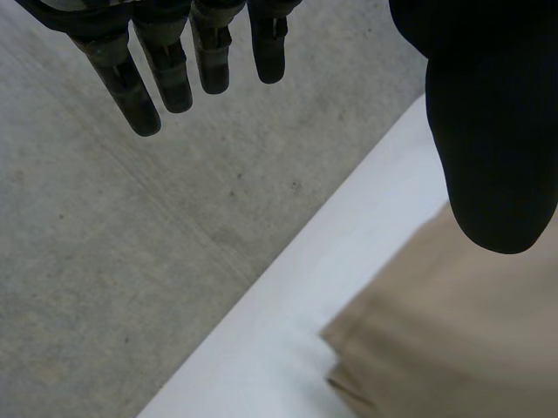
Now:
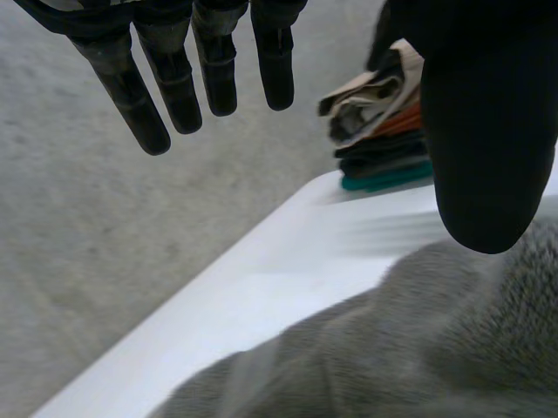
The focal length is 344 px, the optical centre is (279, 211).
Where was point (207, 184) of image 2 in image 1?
[316, 120]
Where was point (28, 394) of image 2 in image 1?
[211, 309]
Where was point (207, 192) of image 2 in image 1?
[316, 128]
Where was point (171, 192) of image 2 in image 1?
[285, 133]
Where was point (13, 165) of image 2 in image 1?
[160, 131]
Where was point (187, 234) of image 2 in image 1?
[306, 170]
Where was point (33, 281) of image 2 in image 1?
[195, 224]
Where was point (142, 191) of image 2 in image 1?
[261, 136]
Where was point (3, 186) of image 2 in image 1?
[158, 151]
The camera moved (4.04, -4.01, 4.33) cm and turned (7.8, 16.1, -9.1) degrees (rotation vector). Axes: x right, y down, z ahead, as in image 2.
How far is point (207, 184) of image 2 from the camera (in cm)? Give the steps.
Match in image 1: (316, 120)
Lens distortion: small
Corrected for the turn = (316, 120) rotated by (-7.8, -16.1, 9.1) degrees = (229, 168)
Disparity in x = 229 - 207 = 22 px
Pixels from centre = 229 - 279 = -50 px
Depth = (focal length * move right - pixels from centre * move ahead) / disparity = (344 * 4.04 - (-50) * 4.33) / 22 = (1389.76 - (-216.5)) / 22 = 1606.26 / 22 = 73.0 cm
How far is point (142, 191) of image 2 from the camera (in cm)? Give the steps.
Match in image 1: (261, 136)
Lens distortion: small
Corrected for the turn = (261, 136) rotated by (-7.8, -16.1, 9.1) degrees = (171, 172)
Disparity in x = 171 - 142 = 29 px
Pixels from centre = 171 - 279 = -108 px
Depth = (focal length * move right - pixels from centre * move ahead) / disparity = (344 * 4.04 - (-108) * 4.33) / 29 = (1389.76 - (-467.64)) / 29 = 1857.4 / 29 = 64.0 cm
